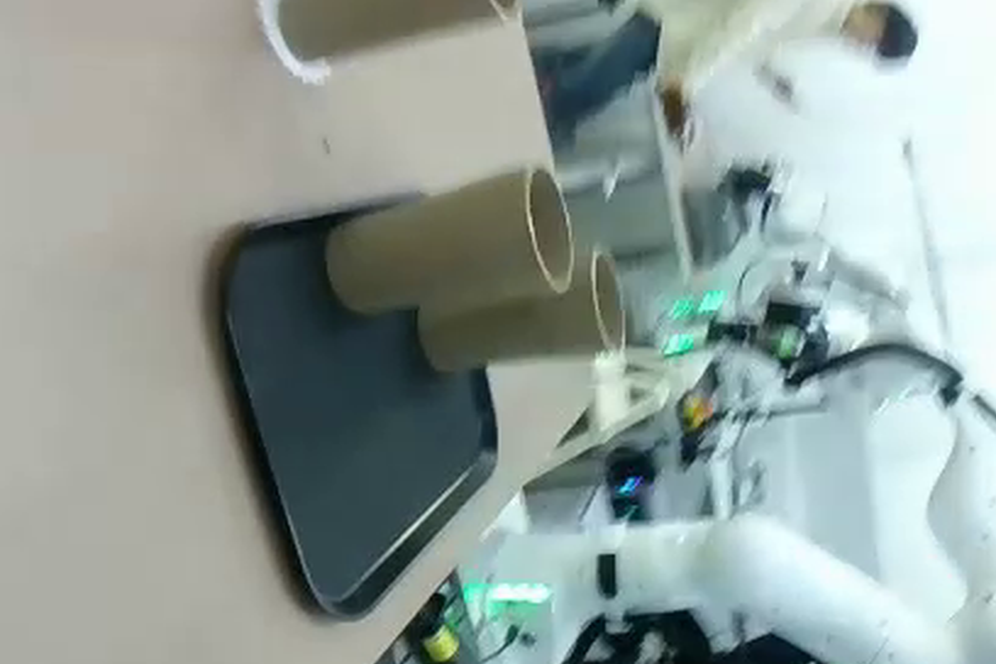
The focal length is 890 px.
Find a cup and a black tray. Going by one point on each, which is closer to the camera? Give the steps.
Cup: pixel (482, 242), depth ≈ 54.7 cm
Black tray: pixel (372, 447), depth ≈ 62.7 cm
Depths: 54.7 < 62.7
Closer to the camera: cup
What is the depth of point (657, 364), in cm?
230.3
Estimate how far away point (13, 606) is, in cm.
31.9
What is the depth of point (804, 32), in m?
2.455
